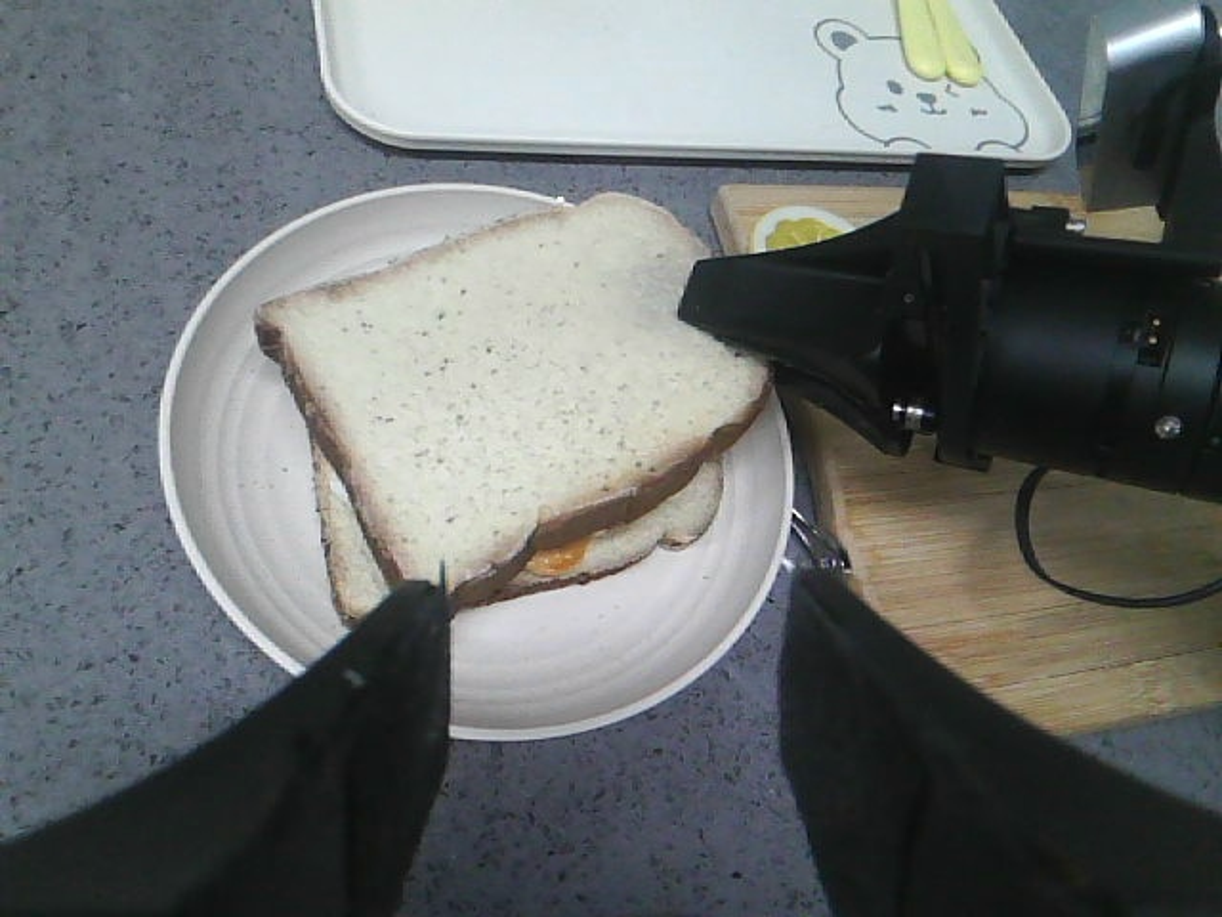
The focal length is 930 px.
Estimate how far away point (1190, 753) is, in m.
0.329
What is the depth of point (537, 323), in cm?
29.2
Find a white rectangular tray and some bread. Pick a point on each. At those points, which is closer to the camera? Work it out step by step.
White rectangular tray: pixel (621, 77), depth ≈ 43.6 cm
Bread: pixel (506, 392), depth ≈ 27.3 cm
Compare the depths: 27.3 < 43.6
Answer: bread
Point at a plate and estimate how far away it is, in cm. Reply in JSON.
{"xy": [579, 658], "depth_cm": 28.5}
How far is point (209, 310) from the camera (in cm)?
28.7
